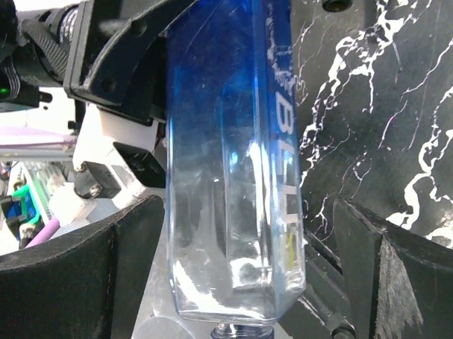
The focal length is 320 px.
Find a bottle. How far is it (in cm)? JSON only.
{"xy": [233, 184], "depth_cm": 15.6}
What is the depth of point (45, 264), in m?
0.07
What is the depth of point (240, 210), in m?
0.15
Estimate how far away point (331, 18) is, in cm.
37.1
